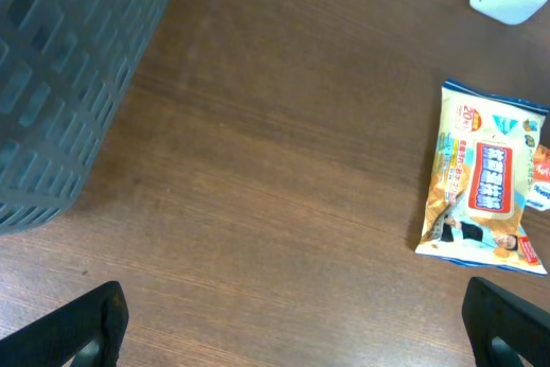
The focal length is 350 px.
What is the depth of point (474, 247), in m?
0.38
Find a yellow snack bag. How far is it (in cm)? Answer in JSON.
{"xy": [474, 236], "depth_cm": 38.1}
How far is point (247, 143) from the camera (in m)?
0.38
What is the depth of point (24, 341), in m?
0.06
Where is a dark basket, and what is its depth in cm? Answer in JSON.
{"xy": [53, 38], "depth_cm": 18.6}
